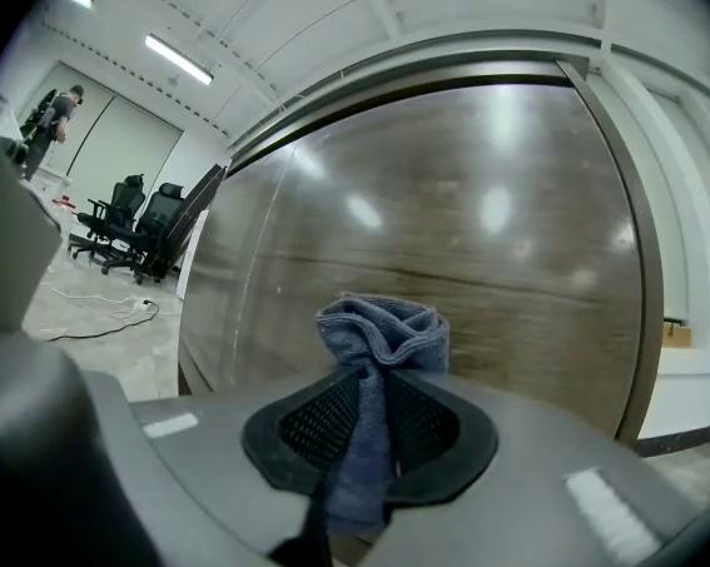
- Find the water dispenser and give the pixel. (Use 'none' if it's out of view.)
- none
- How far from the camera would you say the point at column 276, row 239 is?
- 8.1 inches
